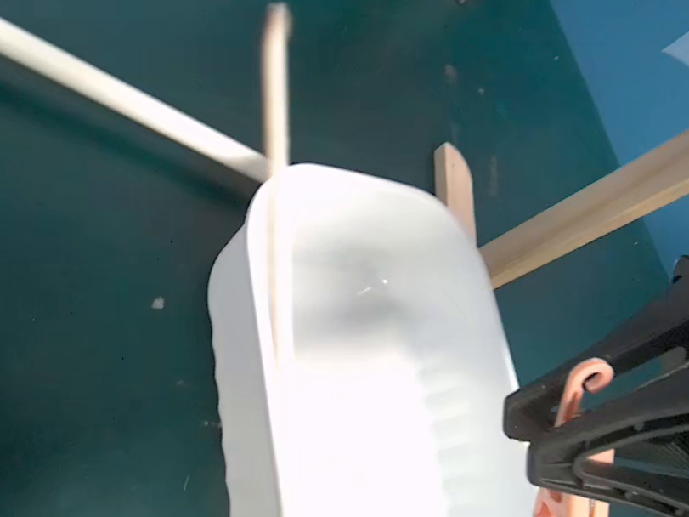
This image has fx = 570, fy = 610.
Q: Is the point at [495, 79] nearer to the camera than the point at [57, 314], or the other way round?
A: The point at [57, 314] sits closer.
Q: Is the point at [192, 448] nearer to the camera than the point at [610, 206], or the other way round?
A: The point at [192, 448] sits closer.
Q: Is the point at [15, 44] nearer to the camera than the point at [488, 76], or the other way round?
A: The point at [15, 44] sits closer.
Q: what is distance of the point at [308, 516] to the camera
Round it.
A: I'd estimate 0.27 m.
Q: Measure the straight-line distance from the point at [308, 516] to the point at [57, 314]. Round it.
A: Close to 0.15 m.
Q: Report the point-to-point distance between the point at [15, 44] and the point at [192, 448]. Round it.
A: Somewhere around 0.18 m.
